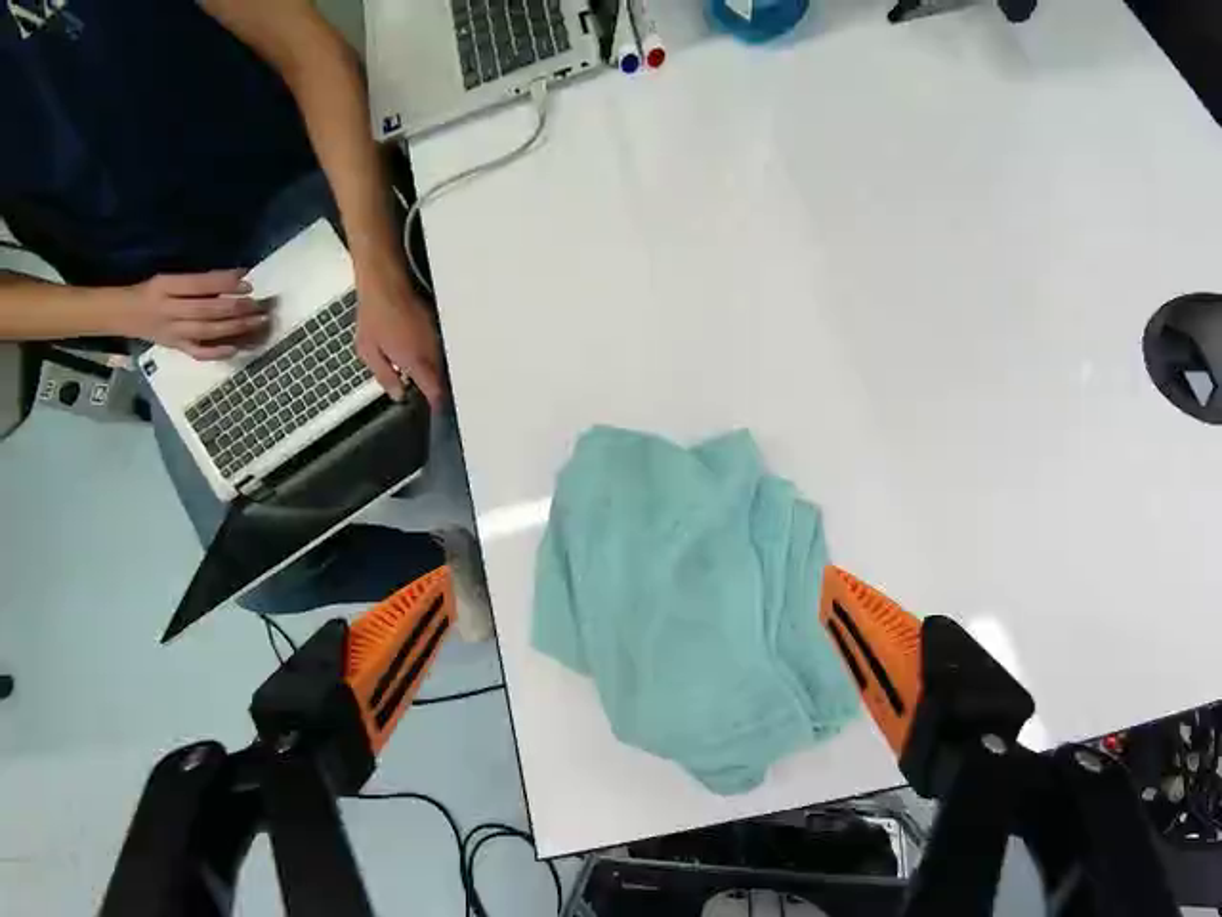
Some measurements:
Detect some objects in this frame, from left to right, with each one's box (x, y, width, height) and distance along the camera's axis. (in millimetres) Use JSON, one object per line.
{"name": "silver laptop", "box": [137, 220, 245, 282], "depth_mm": 564}
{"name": "silver laptop", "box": [365, 0, 236, 139], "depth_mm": 417}
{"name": "teal cloth", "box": [533, 428, 326, 367], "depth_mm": 251}
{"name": "whiteboard marker", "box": [613, 0, 29, 75], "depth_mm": 378}

